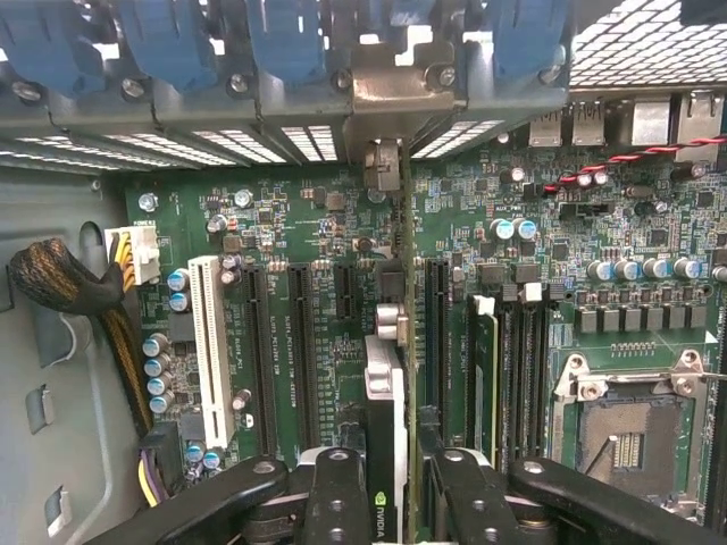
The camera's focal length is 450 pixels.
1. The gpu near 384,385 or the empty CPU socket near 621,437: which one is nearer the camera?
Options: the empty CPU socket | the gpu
the gpu
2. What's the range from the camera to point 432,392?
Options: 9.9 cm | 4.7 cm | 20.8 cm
20.8 cm
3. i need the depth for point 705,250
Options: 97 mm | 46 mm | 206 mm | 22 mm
206 mm
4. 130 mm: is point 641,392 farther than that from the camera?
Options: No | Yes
Yes
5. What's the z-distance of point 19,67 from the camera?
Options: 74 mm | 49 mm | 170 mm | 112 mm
74 mm
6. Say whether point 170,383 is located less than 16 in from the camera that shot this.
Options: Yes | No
Yes
